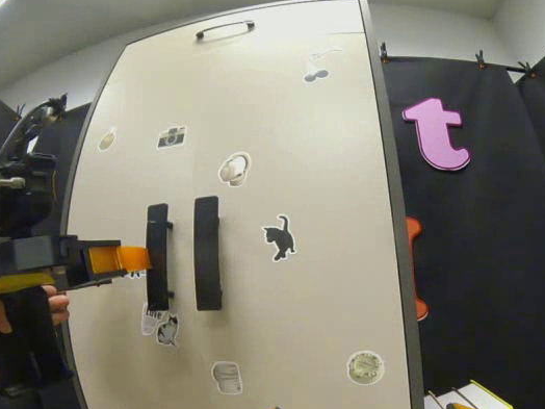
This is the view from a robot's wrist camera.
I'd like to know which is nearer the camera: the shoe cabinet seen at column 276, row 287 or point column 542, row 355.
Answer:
shoe cabinet seen at column 276, row 287
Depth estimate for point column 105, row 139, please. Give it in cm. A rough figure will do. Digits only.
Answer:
54
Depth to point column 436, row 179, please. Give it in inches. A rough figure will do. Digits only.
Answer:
33
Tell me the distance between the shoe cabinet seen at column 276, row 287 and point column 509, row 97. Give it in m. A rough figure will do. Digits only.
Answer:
1.06
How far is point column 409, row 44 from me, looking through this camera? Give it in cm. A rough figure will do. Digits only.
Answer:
153
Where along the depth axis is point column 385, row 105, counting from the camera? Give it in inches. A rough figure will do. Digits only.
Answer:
17
